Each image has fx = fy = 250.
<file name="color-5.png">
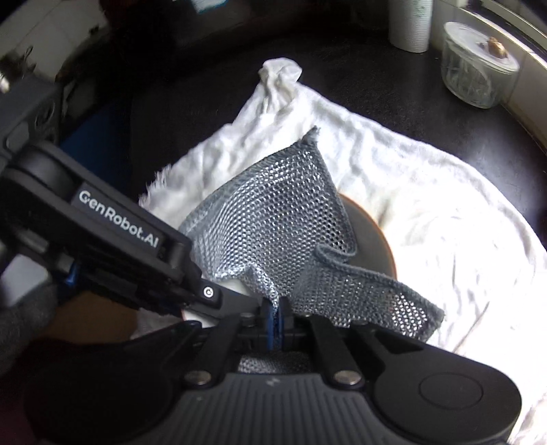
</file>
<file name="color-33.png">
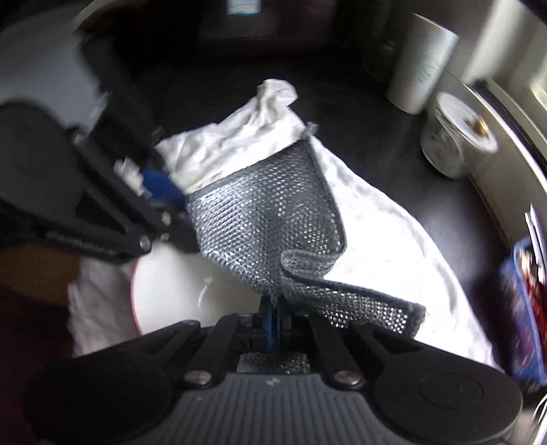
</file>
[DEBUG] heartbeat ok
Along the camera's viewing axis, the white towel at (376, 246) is 22.2 cm out.
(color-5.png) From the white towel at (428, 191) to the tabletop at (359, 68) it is 19.9 cm.
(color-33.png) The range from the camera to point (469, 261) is 22.7 cm.
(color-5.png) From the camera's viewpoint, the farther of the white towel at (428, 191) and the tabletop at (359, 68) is the tabletop.
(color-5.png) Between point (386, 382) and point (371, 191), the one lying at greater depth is point (371, 191).
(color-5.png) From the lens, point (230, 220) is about 12.5 cm away.
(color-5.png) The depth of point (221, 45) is 30.7 cm.
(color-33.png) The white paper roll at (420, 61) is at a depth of 26.4 cm.
